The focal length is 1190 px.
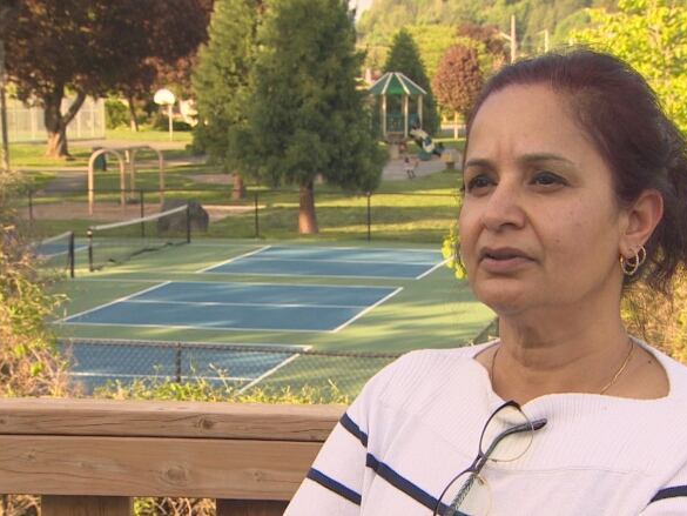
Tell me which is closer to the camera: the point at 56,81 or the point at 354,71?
the point at 354,71

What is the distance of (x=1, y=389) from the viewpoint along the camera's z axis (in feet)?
18.8

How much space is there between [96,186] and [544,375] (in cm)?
3979

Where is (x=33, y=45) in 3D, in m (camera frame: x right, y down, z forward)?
(-11.08, -7.60, 43.10)

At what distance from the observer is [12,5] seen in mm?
39145

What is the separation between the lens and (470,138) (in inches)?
67.8

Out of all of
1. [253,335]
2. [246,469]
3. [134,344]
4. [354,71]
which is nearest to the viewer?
[246,469]

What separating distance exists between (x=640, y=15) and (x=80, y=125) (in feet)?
195

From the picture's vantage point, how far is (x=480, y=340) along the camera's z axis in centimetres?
1059

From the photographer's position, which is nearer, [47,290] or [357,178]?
[47,290]

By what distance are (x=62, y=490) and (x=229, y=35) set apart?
31.9 meters

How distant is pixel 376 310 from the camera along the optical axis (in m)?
18.0

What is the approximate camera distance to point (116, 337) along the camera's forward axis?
15791 millimetres

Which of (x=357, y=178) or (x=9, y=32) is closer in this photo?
(x=357, y=178)

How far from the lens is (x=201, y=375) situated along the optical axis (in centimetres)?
1238

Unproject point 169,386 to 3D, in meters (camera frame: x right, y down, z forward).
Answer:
(-0.84, 0.62, 5.82)

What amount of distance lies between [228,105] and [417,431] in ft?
105

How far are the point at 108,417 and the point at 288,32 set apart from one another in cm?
2644

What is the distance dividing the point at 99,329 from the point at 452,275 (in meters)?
6.96

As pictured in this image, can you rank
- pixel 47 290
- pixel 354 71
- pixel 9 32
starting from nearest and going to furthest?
pixel 47 290
pixel 354 71
pixel 9 32

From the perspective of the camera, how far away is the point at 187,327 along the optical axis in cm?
1669

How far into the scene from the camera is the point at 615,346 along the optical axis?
5.38 feet

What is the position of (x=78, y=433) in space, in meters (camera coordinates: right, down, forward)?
(-0.44, 0.29, 1.98)
